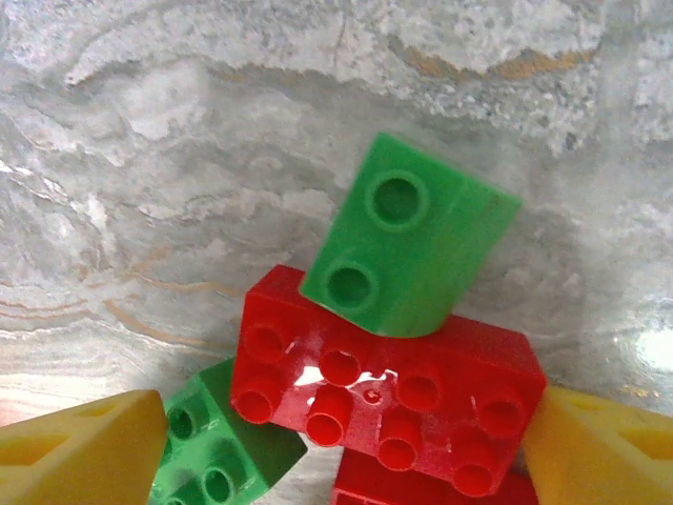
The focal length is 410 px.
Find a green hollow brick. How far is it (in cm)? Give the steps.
Location: (416, 226)
Edges: (368, 329), (450, 166)
Size in pixels = √((450 - 368)² + (329 - 166)²) = 182 px
Actual size ≈ 3.1 cm
Depth = focal length × actual size / size in pixels = 410 × 3.1 / 182 = 7.0 cm
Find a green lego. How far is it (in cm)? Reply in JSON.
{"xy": [221, 460], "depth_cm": 10.0}
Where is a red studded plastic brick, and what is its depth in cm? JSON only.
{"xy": [440, 404], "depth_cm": 8.3}
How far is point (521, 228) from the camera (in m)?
0.090
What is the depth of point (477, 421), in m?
0.079
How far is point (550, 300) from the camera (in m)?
0.093
